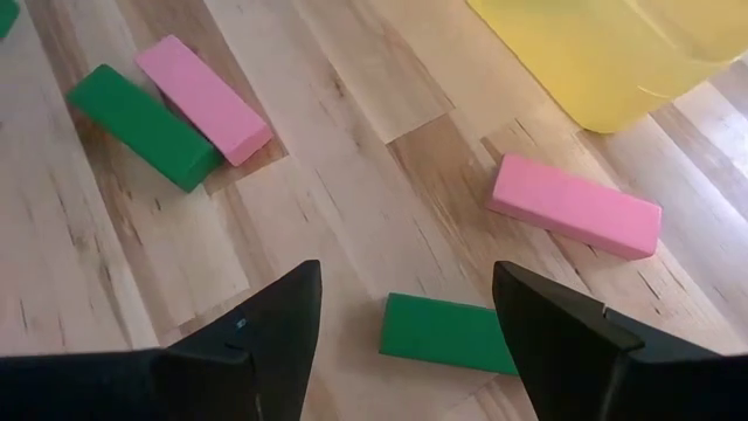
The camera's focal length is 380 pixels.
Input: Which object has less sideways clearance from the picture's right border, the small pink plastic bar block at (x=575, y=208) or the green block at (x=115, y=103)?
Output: the small pink plastic bar block
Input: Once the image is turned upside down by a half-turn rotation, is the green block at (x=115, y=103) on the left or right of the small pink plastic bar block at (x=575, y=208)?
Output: right
